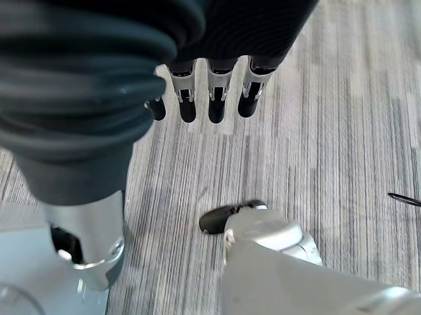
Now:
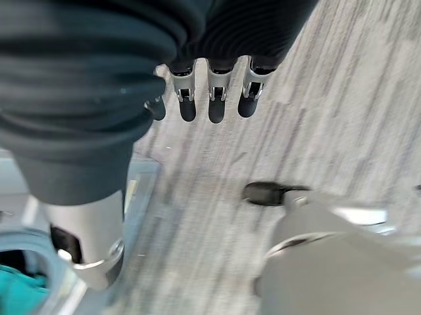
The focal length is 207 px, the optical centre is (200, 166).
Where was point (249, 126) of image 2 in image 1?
[204, 161]
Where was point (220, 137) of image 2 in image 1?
[178, 178]
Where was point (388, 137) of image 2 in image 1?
[329, 143]
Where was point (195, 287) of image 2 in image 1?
out of view
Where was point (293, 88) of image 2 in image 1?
[233, 121]
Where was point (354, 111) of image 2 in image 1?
[292, 128]
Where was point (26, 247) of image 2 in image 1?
out of view
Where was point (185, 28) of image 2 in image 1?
on the gripper
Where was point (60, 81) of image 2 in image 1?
on the gripper
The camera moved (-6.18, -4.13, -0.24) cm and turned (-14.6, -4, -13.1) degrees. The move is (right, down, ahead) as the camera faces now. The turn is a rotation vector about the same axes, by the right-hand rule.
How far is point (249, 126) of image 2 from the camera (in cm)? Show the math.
In image 1: (204, 161)
Lens distortion: small
Corrected for the turn = (204, 161) rotated by (14.6, 4, 13.1) degrees = (226, 110)
Disparity in x = 226 - 249 = -23 px
Pixels from centre = 226 - 200 = 26 px
Depth = (focal length · move right - pixels from centre · move ahead) / disparity = (207 · (-6.18) - 26 · (-0.24)) / (-23) = (-1279.26 - (-6.24)) / (-23) = -1273.02 / (-23) = 55.3 cm
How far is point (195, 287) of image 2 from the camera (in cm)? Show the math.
In image 1: out of view, so can't triangulate
Depth ≈ 59.8 cm
